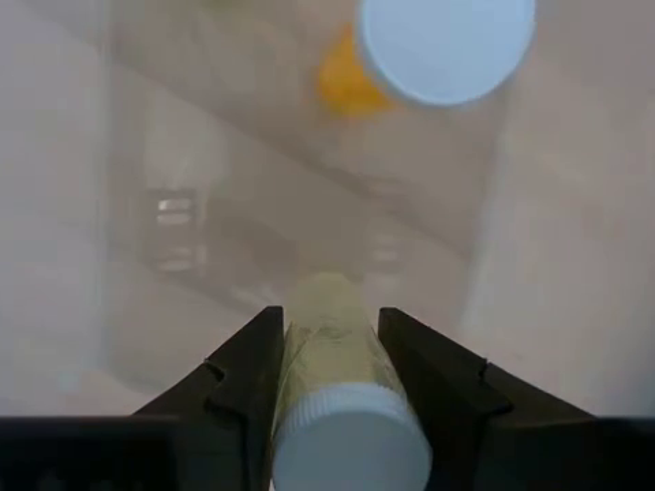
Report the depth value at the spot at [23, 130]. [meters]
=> Roughly 0.123 meters.
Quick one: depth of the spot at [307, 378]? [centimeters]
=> Roughly 7.3 centimeters.
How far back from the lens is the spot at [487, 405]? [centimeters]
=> Roughly 6.4 centimeters.
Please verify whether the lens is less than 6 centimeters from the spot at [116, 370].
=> No.
